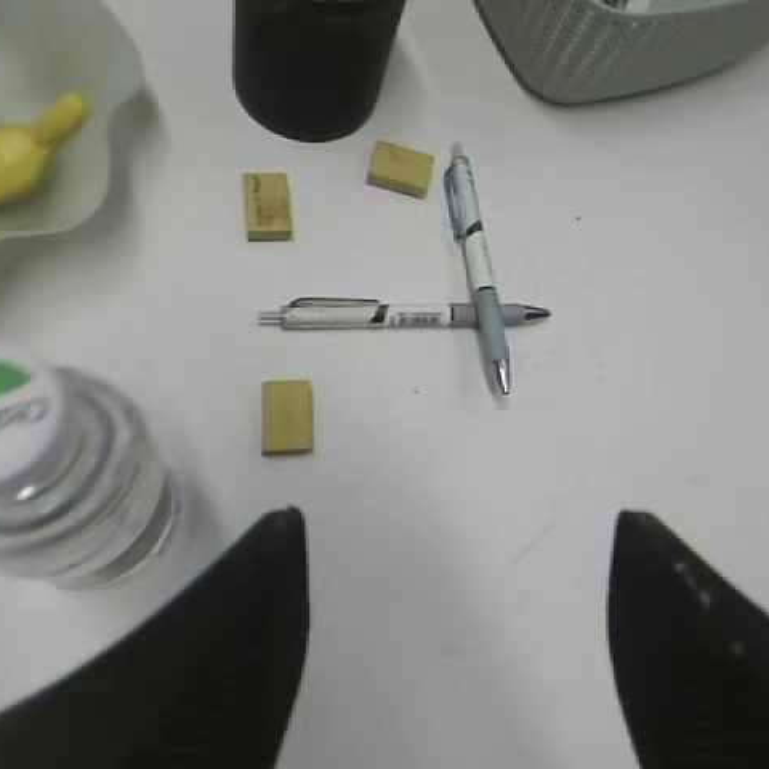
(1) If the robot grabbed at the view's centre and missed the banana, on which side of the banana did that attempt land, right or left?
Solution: right
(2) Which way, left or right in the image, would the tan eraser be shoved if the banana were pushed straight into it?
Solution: right
